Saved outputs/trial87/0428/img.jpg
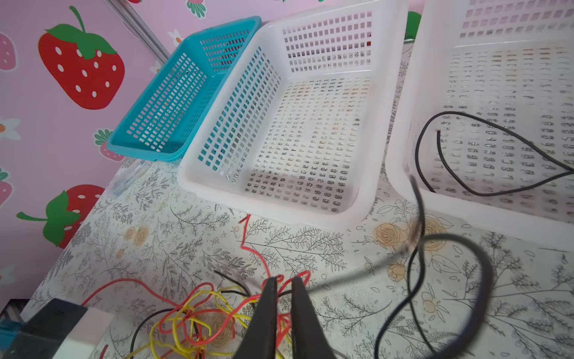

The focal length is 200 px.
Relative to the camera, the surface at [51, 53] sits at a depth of 48 centimetres.
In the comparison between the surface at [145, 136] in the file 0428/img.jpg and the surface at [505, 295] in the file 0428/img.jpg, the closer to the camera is the surface at [505, 295] in the file 0428/img.jpg.
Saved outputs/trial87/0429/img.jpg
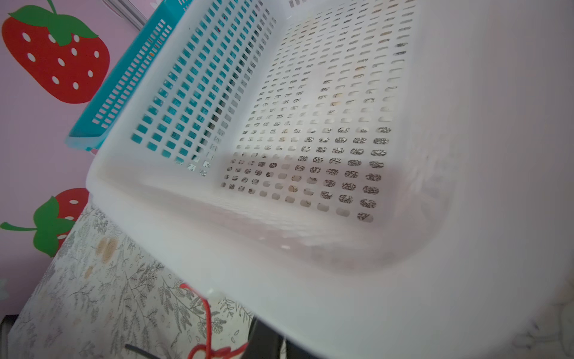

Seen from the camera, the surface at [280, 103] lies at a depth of 24 centimetres.
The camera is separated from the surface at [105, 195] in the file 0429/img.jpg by 13 centimetres.
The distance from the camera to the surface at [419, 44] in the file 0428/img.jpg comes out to 23 centimetres.
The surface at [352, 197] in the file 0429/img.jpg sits 15 centimetres from the camera.
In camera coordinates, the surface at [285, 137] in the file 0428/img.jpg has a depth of 38 centimetres.
